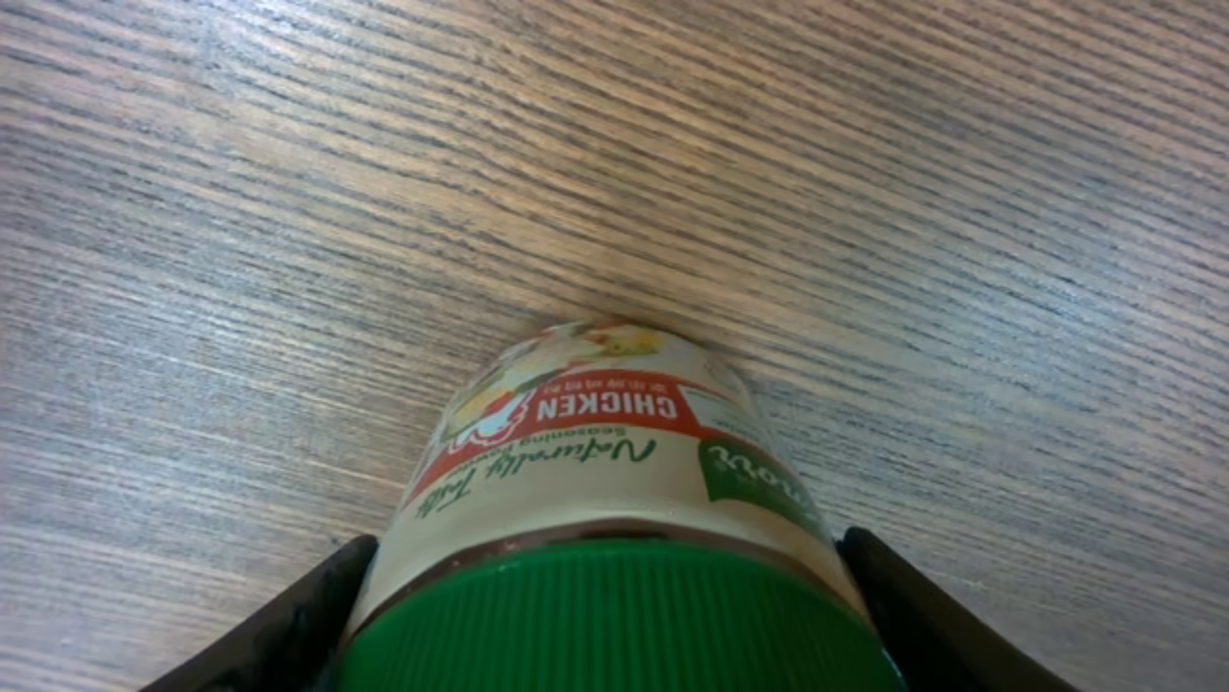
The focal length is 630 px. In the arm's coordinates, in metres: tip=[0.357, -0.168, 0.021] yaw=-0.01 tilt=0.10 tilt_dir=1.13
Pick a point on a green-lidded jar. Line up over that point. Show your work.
Green-lidded jar: pixel (607, 558)
Going straight down, the gripper lands at: (604, 445)
Offset right in the picture ≈ 0.000 m
Offset up in the picture ≈ 0.024 m (as if seen from straight overhead; perspective puts the point's pixel below the landing spot)
Picture right, in the arm's axes = (cos(yaw), sin(yaw)) = (cos(-0.01), sin(-0.01)) = (1.000, -0.010)
Picture up, in the arm's axes = (-sin(yaw), cos(yaw)) = (0.010, 1.000)
Move = offset right × picture right + offset up × picture up = 0.000 × (1.000, -0.010) + 0.024 × (0.010, 1.000) = (0.000, 0.024) m
Target = tip + move = (0.357, -0.168) + (0.000, 0.024) = (0.357, -0.144) m
Length of the move = √(0.000² + 0.024²) = 0.024 m
Lined up before moving (within 0.02 m)? 0.024 ≥ 0.02, so no
